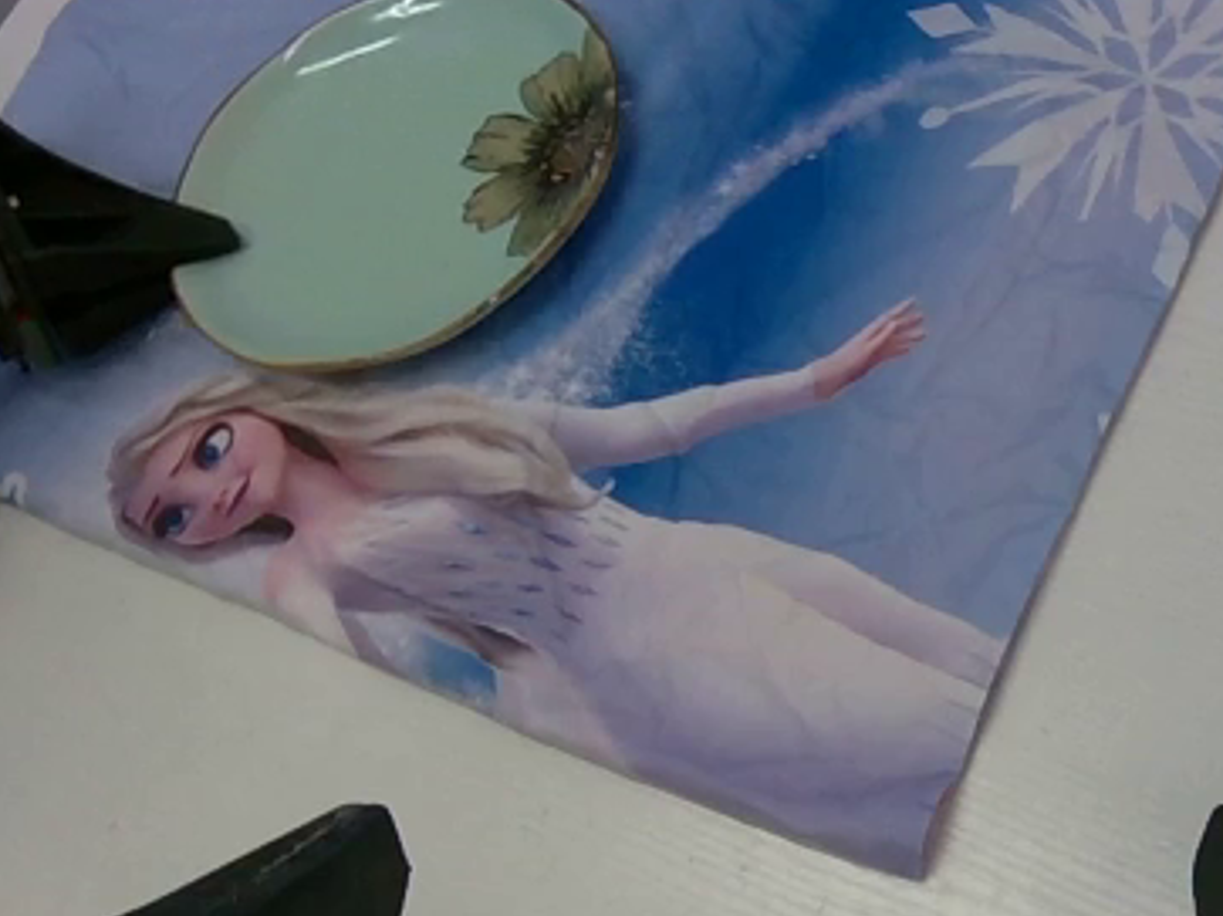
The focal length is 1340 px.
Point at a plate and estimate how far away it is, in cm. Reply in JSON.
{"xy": [407, 163], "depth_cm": 54.6}
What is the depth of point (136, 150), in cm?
60.6
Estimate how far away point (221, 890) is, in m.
0.115
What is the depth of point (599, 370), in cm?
48.7
